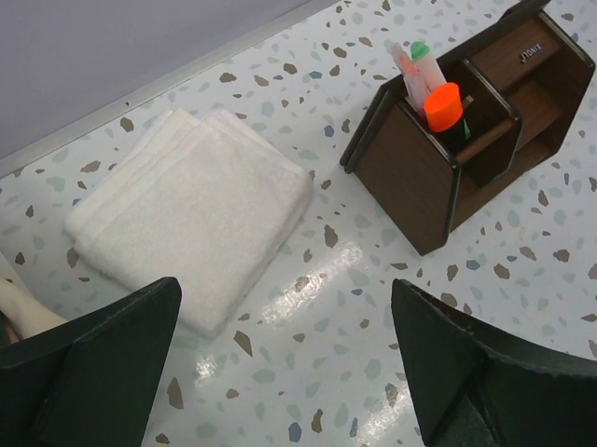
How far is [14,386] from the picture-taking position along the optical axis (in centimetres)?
6.2

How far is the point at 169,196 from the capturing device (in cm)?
34.9

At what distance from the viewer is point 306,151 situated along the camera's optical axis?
414mm

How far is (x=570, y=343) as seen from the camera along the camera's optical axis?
371 mm

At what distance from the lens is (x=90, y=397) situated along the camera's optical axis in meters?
0.084

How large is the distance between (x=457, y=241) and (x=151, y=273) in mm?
314

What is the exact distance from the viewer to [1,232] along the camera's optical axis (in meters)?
0.354

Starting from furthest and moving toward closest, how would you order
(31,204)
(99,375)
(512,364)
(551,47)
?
1. (31,204)
2. (551,47)
3. (99,375)
4. (512,364)

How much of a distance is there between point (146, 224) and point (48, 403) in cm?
28.8

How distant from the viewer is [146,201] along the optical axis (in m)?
0.345

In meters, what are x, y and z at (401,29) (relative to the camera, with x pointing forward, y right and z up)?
(0.487, 0.131, 0.267)

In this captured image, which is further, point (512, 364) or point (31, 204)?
point (31, 204)

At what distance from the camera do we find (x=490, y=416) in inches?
2.86

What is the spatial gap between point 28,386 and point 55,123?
433 mm

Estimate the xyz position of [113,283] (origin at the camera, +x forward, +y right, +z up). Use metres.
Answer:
(0.349, -0.185, -0.055)

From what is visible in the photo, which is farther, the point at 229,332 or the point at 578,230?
the point at 578,230

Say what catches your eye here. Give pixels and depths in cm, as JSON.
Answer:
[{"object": "organiser", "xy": [438, 178], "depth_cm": 28.9}]

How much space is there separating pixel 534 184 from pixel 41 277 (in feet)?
1.778
